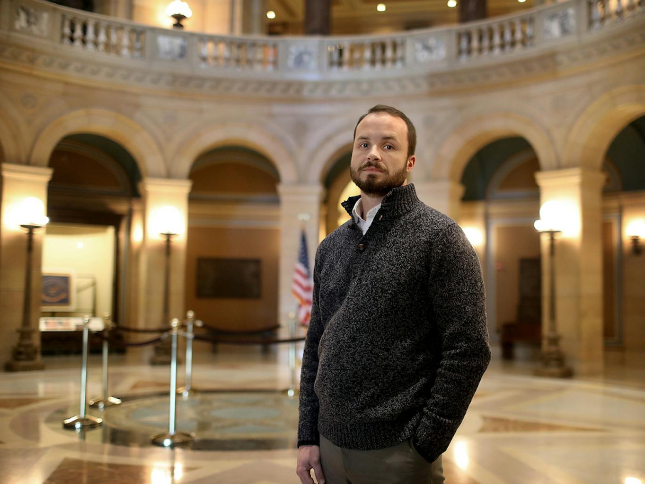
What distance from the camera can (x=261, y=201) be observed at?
1749 centimetres

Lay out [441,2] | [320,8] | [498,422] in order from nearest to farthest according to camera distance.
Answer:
1. [498,422]
2. [320,8]
3. [441,2]

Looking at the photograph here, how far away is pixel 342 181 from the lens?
17596mm

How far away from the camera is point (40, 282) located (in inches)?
486

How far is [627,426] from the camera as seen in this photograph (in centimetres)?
745

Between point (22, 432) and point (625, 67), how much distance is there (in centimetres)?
1086

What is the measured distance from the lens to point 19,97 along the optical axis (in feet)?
39.6

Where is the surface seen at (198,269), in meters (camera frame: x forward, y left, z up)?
(17.05, 3.35, -0.75)

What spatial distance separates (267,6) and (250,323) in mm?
9156

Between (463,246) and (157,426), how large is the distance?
5.98 metres

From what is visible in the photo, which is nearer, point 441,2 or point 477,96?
point 477,96

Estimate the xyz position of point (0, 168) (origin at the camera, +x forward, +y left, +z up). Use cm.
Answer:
(1185, 607, 138)

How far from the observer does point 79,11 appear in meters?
12.6

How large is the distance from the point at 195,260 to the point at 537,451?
12.3m

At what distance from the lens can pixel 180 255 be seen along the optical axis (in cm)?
1354

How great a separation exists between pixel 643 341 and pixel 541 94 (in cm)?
731

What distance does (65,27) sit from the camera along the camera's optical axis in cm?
1255

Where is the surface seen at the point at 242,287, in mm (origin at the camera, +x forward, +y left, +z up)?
(17149, 2180, -1231)

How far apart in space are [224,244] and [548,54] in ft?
31.2

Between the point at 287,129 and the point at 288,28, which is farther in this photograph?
the point at 288,28

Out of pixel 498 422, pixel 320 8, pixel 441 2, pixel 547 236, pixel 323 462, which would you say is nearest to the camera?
pixel 323 462

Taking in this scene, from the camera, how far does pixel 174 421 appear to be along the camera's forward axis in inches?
252

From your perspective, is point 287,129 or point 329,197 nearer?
point 287,129
